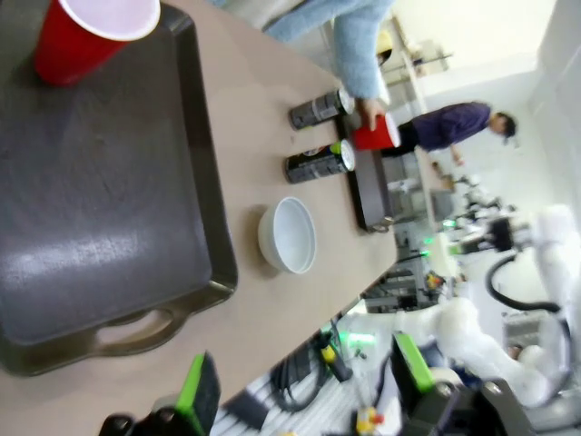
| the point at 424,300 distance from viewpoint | 2.437 m |
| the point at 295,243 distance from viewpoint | 0.520 m |
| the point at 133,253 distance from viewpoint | 0.297 m |
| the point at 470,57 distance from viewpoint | 3.256 m |
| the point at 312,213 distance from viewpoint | 0.635 m |
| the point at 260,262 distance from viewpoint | 0.472 m |
